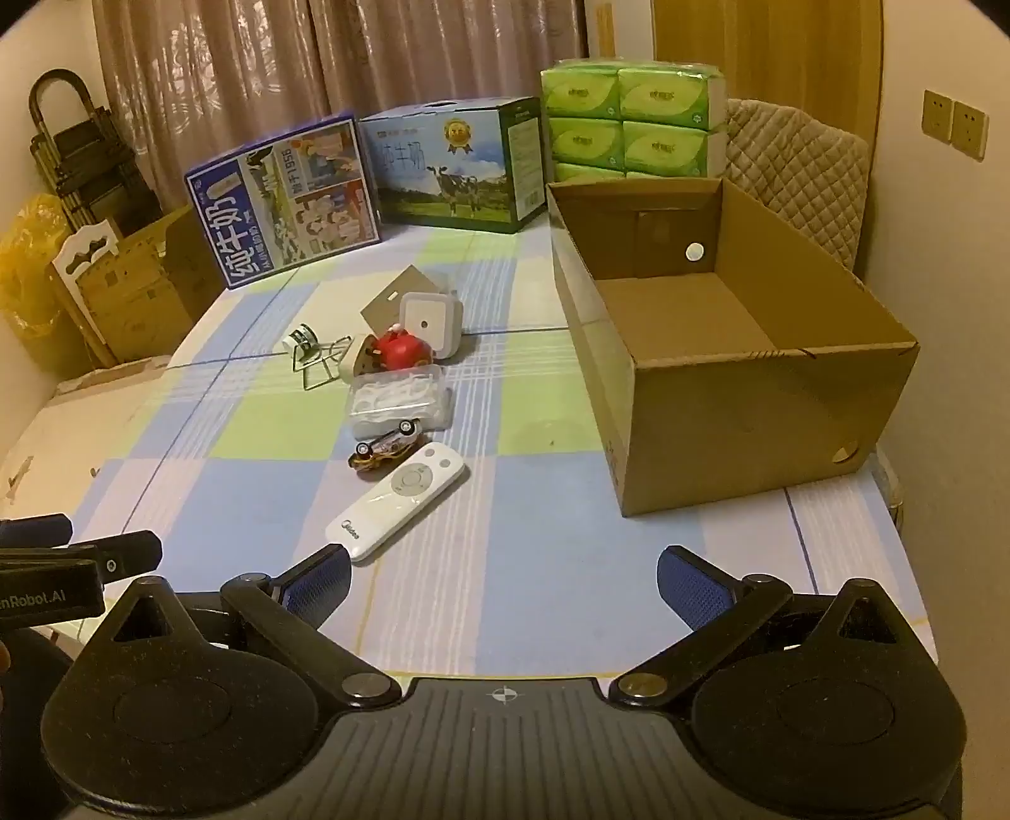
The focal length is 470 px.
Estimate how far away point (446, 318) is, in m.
0.44
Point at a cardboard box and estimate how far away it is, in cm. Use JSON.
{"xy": [745, 368], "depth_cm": 22.4}
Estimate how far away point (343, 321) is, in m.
0.54
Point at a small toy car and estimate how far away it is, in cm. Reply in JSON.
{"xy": [394, 445], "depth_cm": 35.6}
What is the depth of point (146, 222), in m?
1.42
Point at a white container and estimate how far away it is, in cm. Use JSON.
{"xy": [384, 400], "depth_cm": 39.7}
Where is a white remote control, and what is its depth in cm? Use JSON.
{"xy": [363, 528], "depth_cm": 31.3}
